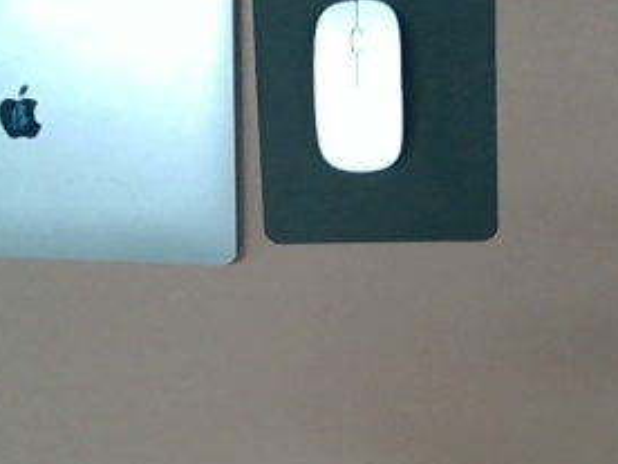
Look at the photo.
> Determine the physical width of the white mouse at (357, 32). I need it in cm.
5.9
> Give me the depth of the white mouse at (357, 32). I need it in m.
0.576
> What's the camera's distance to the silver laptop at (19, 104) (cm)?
59.7
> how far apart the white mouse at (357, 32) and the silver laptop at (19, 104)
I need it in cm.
24.0
